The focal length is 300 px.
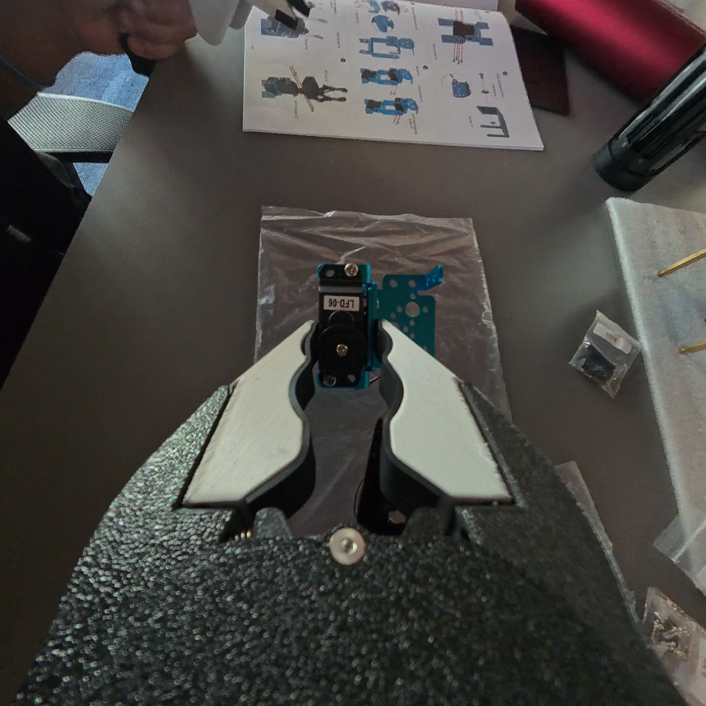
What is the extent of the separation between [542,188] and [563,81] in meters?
0.17

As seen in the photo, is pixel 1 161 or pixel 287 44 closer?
pixel 1 161

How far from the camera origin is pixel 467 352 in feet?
0.72

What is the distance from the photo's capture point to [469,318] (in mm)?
230

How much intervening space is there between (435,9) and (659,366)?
1.415ft

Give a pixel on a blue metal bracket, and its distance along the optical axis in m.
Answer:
(398, 300), 0.158 m

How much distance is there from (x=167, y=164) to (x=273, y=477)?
0.904 feet

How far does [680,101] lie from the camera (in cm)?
24.0

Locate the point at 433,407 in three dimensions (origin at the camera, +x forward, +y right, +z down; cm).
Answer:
(8.5, 2.3, 1.6)

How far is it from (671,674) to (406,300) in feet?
0.85

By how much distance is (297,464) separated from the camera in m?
0.07

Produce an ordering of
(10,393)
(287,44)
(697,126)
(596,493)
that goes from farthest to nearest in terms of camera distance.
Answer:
1. (287,44)
2. (697,126)
3. (596,493)
4. (10,393)

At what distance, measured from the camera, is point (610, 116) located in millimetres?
333

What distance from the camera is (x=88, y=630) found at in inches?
1.76

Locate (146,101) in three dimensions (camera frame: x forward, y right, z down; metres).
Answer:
(0.254, -0.173, -0.210)

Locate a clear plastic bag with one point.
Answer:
(419,243)

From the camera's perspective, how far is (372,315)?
0.14 metres

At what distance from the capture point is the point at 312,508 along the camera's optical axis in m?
0.18

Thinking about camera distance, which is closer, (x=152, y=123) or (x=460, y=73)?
(x=152, y=123)
